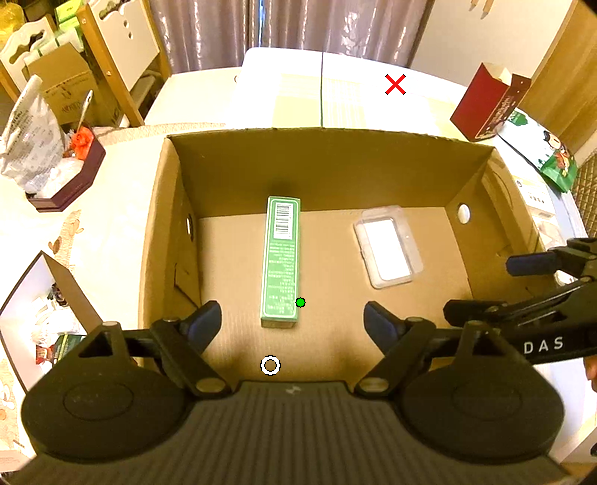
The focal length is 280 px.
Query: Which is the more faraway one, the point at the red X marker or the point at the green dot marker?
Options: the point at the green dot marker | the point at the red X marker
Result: the point at the red X marker
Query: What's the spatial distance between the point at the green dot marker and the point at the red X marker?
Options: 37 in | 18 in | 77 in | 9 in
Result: 18 in
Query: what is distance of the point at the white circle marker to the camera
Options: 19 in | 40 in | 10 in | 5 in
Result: 10 in
